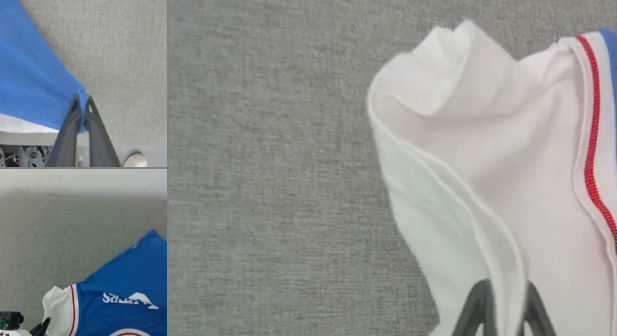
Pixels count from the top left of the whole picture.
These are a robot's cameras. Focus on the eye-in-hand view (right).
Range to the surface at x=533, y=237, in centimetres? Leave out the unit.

14.4

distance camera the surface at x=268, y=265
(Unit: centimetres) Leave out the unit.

14.9

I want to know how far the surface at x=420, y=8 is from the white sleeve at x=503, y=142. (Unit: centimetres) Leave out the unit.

6.3

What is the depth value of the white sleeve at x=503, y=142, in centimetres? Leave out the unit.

14.5

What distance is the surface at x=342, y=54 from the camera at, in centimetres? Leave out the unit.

16.7

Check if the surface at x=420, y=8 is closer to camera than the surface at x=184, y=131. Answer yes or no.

no

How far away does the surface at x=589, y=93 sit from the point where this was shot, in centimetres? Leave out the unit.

15.9

